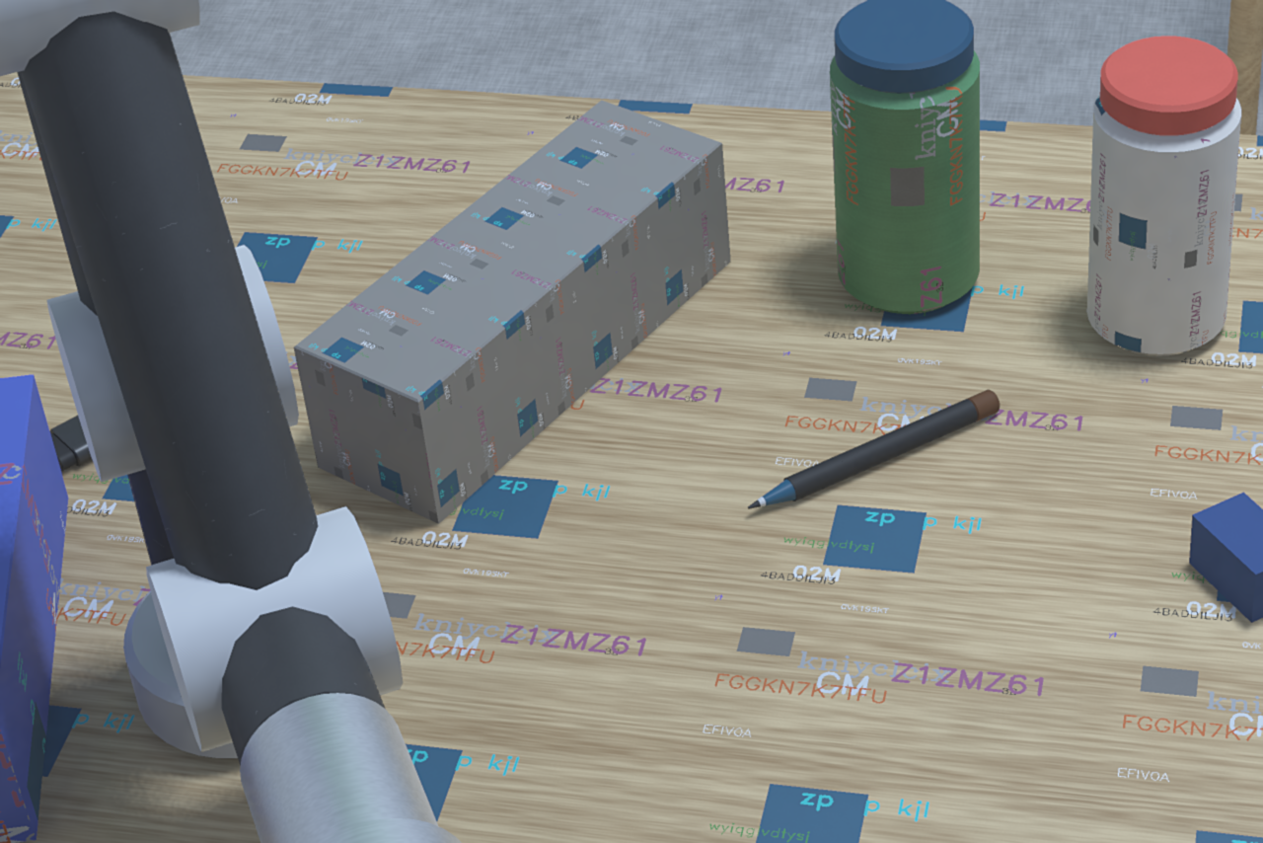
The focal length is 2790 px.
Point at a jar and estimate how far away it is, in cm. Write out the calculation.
Pixel: (906, 153)
Opposite edges: (833, 156), (979, 156)
Span in the image = 979 - 833 = 146 px
True span ≈ 6.3 cm
Depth = focal length * true span / span in the image = 2790 * 6.3 / 146 = 120.4 cm
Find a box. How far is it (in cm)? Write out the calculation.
Pixel: (514, 309)
Opposite edges: (326, 471), (700, 135)
Span in the image = sqrt((700 - 326)^2 + (471 - 135)^2) = 503 px
True span ≈ 22.8 cm
Depth = focal length * true span / span in the image = 2790 * 22.8 / 503 = 126.5 cm
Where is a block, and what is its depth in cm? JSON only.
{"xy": [1231, 552], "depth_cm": 108.4}
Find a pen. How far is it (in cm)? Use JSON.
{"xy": [881, 449], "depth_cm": 117.2}
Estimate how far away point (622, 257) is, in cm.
121.6
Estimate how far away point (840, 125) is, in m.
1.21
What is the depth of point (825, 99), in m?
2.59
